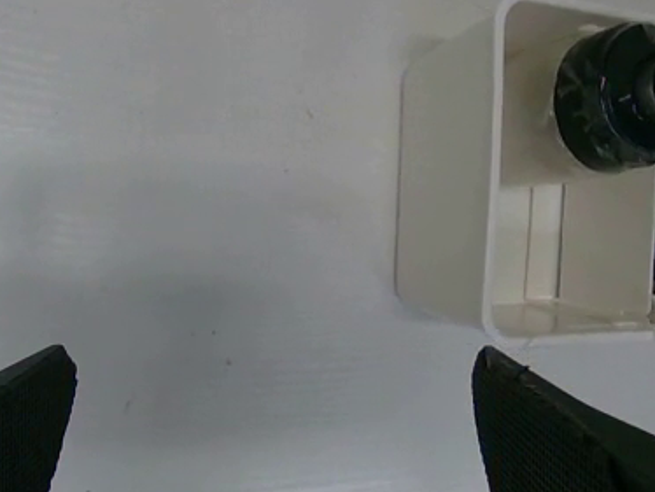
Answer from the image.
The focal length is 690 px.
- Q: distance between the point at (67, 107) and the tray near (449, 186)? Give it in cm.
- Roughly 16.8 centimeters.
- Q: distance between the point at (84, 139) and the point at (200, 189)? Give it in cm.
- Roughly 5.5 centimeters.
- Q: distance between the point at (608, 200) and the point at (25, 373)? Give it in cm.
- Roughly 32.4 centimeters.
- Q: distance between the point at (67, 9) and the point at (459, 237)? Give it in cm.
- Roughly 19.2 centimeters.
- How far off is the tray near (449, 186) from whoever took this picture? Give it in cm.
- Close to 30.8 centimeters.
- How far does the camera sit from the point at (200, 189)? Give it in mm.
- About 316 millimeters.
